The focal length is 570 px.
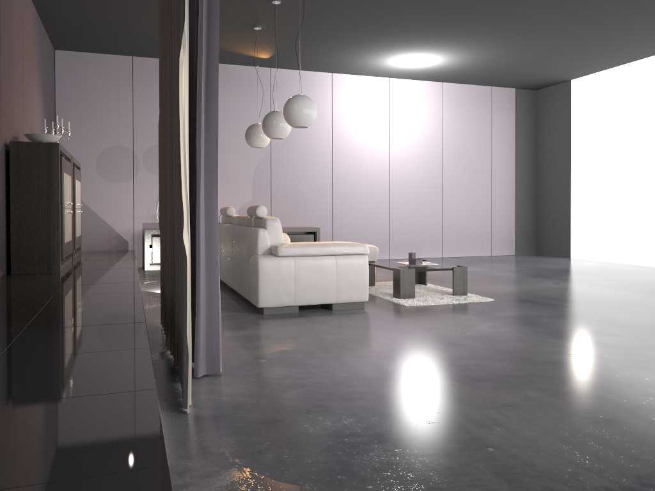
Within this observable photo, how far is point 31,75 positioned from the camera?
229 inches

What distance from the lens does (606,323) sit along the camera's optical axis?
4050 mm

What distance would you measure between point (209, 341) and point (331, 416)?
803mm

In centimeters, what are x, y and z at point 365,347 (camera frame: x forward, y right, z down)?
(335, 22, 77)

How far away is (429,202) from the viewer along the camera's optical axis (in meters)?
9.62

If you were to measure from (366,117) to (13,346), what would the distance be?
25.0 ft

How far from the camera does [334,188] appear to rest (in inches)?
356

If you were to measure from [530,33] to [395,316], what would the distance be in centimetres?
453

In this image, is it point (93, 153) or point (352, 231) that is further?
point (352, 231)

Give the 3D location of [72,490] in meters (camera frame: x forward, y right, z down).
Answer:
(1.03, -0.46, 0.50)

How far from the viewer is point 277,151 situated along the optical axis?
873 centimetres

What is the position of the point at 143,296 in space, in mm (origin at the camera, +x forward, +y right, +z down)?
(5377, -1745, 748)

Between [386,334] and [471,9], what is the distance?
4076mm

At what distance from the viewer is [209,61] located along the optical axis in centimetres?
270

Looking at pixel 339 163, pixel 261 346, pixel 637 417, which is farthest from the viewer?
pixel 339 163

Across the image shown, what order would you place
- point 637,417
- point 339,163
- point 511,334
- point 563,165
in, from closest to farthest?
point 637,417
point 511,334
point 339,163
point 563,165

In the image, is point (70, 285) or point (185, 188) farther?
point (70, 285)

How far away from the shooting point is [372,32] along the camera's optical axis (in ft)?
22.9

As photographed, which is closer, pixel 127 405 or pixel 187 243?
pixel 127 405

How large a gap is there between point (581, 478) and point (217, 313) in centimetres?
169

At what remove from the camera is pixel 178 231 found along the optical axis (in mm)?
2514

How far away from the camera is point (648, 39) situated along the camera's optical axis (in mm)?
7265

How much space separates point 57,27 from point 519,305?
19.8 feet
